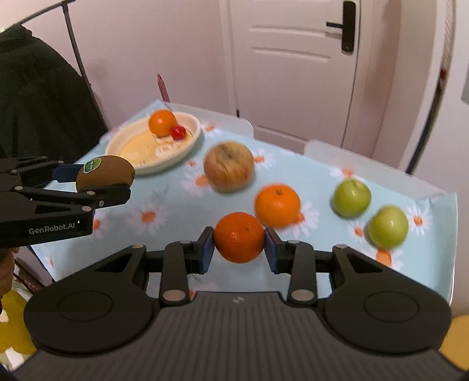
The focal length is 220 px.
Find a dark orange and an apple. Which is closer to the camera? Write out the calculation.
Dark orange: at (239, 237), depth ≈ 12.4 cm
Apple: at (229, 167), depth ≈ 28.3 cm
Compare the depths: 12.4 < 28.3
Closer to the camera: dark orange
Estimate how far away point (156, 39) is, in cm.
83.6
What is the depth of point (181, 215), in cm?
29.5
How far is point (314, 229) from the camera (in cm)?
26.3
